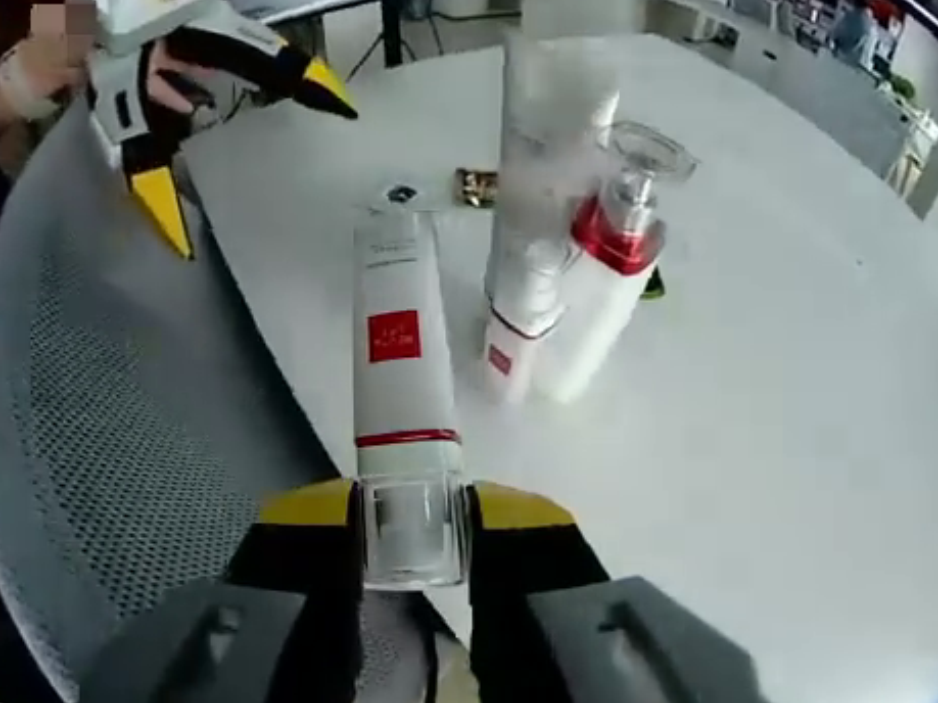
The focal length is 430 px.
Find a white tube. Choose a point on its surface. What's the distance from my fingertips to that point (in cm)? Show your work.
Where the fingertips would meet: pixel (455, 468), depth ≈ 12.8 cm
White tube: pixel (407, 438), depth ≈ 10.7 cm
Forward = object depth − fingertip depth = 10.7 − 12.8 = -2.1 cm
Right of the fingertips ≈ -1.4 cm
Down from the fingertips ≈ -1.8 cm
Distance = √(forward² + right² + down²) = √((-2.1)² + (-1.4)² + (-1.8)²) = 3.1 cm
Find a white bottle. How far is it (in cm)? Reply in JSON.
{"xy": [620, 231], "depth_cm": 15.7}
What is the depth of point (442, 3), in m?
3.101
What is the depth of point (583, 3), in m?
2.113
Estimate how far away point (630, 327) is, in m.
0.284
